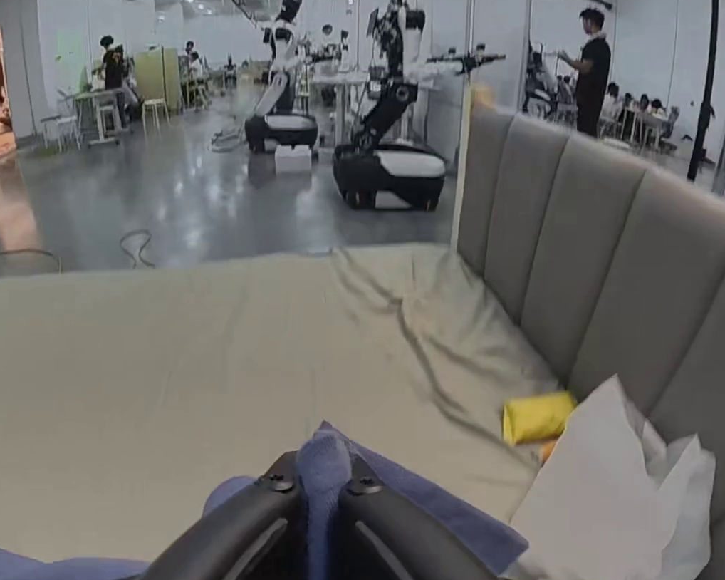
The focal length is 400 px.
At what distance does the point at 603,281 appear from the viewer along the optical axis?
0.49 m

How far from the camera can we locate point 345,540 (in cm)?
8.0

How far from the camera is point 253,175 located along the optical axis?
3.07m

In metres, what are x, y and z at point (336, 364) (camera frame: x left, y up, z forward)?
(0.040, -0.116, 0.624)

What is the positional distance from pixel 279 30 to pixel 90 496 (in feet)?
12.39

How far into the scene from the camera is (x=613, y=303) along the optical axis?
470mm

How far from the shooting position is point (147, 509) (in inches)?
15.19

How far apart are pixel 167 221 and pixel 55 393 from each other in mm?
1998

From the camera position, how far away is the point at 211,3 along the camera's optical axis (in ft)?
16.61

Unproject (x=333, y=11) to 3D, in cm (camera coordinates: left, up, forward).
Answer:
(36.3, 429.5, 528.4)

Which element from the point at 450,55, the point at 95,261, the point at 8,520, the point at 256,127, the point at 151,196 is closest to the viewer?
the point at 8,520

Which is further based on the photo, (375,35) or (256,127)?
(256,127)

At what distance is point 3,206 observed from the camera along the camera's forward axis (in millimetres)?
2594

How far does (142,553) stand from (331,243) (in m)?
1.80

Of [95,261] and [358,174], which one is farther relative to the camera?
[358,174]

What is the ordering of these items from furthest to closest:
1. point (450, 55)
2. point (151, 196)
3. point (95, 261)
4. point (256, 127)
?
point (256, 127) > point (151, 196) > point (450, 55) > point (95, 261)

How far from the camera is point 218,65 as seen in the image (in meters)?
5.29

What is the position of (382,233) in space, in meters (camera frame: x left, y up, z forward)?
(-0.112, 0.307, 2.184)

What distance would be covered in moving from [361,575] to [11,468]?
0.59 meters

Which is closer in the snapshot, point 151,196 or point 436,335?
point 436,335

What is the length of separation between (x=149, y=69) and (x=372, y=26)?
4625 mm

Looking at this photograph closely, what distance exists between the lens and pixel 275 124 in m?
3.46

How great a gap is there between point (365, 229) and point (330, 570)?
217.0 cm
